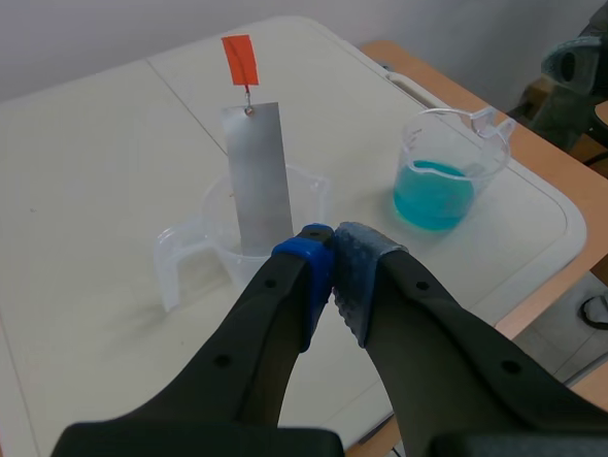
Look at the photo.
spatial distance the spot at 294,152 to the spot at 366,123 (centimeters):
10.4
nearest to cam (the spot at 58,78|the spot at 152,64):
spot at 152,64
lens-to-spot at 79,161 distance (centimeters):
43.0
the spot at 366,123 camera range (centimeters):
49.5
the spot at 366,44 camera range (centimeters):
102.5
